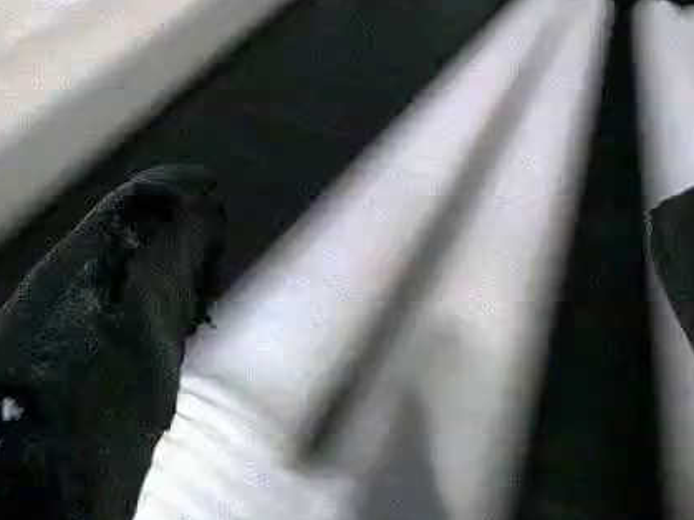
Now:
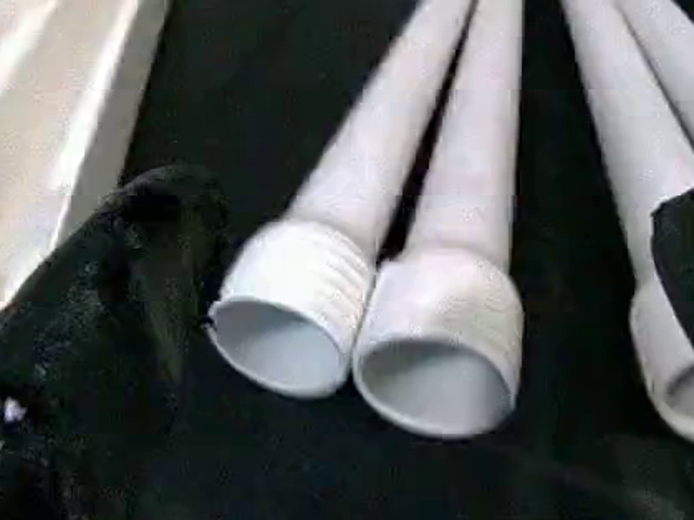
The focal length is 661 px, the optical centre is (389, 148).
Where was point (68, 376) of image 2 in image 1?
on the gripper
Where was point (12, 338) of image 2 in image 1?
on the gripper
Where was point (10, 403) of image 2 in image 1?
on the gripper
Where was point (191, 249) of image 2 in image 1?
on the gripper
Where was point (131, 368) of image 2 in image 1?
on the gripper
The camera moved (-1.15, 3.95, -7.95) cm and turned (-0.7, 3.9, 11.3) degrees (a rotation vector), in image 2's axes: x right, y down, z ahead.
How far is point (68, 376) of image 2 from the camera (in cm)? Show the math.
Same point in image 1: it moves with the camera, so can't triangulate
Estimated depth ≈ 6.1 cm
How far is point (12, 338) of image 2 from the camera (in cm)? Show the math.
Same point in image 1: it moves with the camera, so can't triangulate
Estimated depth ≈ 6.1 cm
